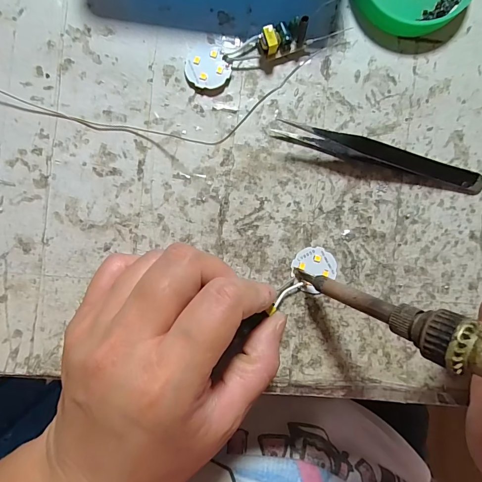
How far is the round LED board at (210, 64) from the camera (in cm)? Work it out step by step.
Edge pixels: (183, 68), (231, 68)
Actual size: about 2.5 cm
Size in pixels = 231 - 183 = 48 px
Focal length: about 340 px
Depth = focal length * actual size / size in pixels = 340 * 2.5 / 48 = 17.7 cm
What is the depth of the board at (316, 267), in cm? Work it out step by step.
Edge pixels: (303, 290), (335, 260)
Actual size: about 2.3 cm
Size in pixels = sqrt((335 - 303)^2 + (290 - 260)^2) = 44 px
Depth = focal length * actual size / size in pixels = 340 * 2.3 / 44 = 17.8 cm
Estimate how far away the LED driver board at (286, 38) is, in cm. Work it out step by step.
Edge pixels: (257, 46), (306, 33)
Actual size: about 2.6 cm
Size in pixels = sqrt((306 - 257)^2 + (46 - 33)^2) = 51 px
Depth = focal length * actual size / size in pixels = 340 * 2.6 / 51 = 17.3 cm
